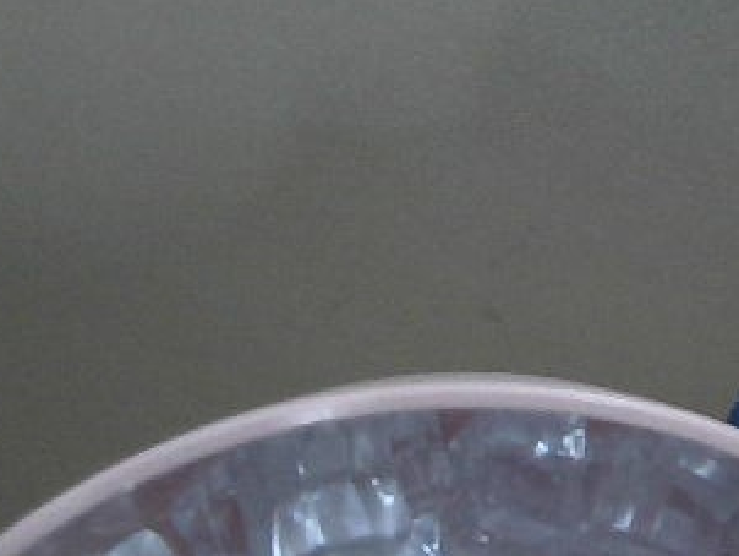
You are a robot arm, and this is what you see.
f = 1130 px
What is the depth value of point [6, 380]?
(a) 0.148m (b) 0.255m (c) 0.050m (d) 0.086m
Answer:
b
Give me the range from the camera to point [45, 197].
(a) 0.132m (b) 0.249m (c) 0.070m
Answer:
b
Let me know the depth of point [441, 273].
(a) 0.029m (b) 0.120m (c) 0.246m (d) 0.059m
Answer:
c
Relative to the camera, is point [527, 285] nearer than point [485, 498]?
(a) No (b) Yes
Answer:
a
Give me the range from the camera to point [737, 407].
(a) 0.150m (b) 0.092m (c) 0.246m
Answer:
c
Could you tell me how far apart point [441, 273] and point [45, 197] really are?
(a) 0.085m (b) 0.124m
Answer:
a
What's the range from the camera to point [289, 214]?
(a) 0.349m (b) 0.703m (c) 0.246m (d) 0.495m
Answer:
c
